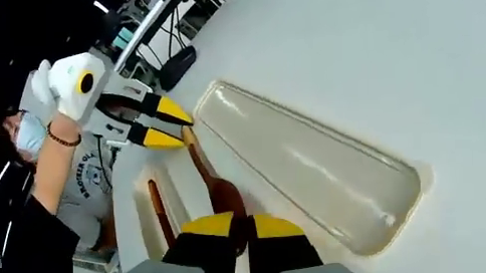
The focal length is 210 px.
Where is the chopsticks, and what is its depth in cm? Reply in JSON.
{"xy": [159, 214], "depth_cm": 19.4}
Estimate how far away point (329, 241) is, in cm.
9.2
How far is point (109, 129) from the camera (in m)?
0.215
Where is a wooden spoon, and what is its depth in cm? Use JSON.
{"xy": [227, 201], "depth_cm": 13.7}
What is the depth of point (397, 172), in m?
0.086
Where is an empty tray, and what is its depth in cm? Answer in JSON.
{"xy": [327, 169], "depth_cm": 11.5}
